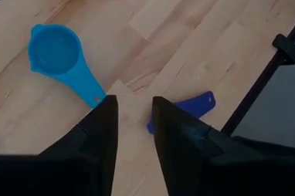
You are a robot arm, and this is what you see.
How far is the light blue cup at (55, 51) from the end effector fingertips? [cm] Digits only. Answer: 27.5
